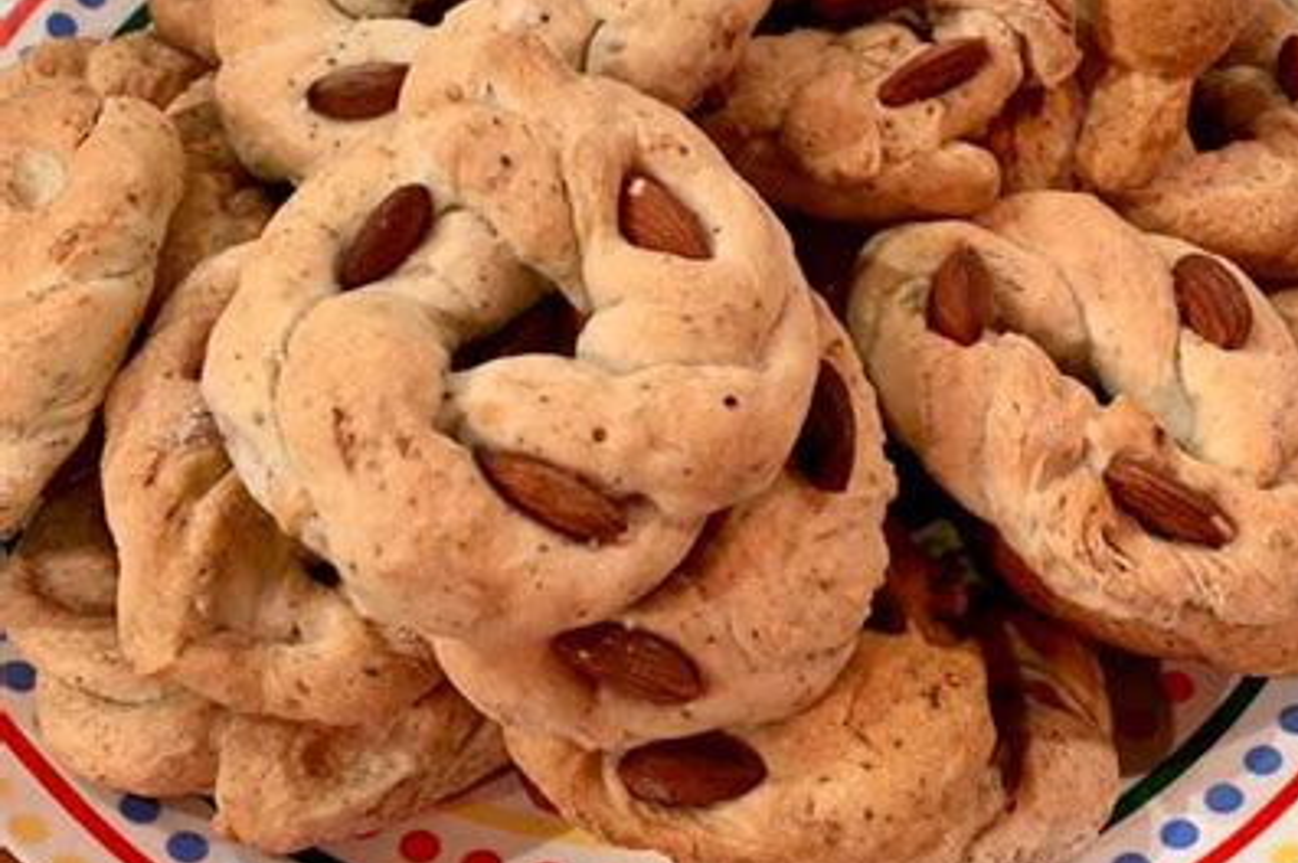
In this image, is the whole almond at x=554, y=498 over 0.86 m away from the camera?
A) No
B) Yes
A)
What is the depth value of the taralli cookie at x=485, y=423?
A) 0.74 m
B) 0.42 m
B)
What's the depth to the spot at x=191, y=21?
A) 0.99 m
B) 0.53 m
C) 0.28 m
B)
From the camera, how far is the spot at x=897, y=845?
A) 0.71 m
B) 0.44 m
B)
How far away does the spot at x=299, y=763 sit from the point where this was shot?
A) 1.21 m
B) 0.45 m
C) 0.74 m
D) 0.28 m
B)
